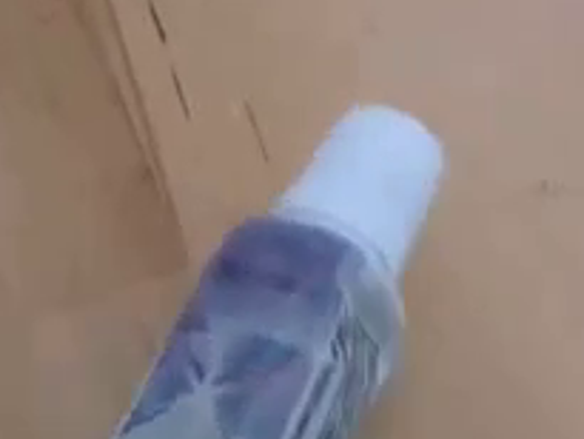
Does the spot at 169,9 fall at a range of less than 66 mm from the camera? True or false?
False

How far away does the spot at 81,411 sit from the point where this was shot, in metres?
0.117 m

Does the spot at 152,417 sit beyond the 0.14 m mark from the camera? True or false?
False

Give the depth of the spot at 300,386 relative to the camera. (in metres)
0.098 m

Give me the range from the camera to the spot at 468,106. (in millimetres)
149 mm

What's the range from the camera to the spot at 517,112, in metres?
0.149 m

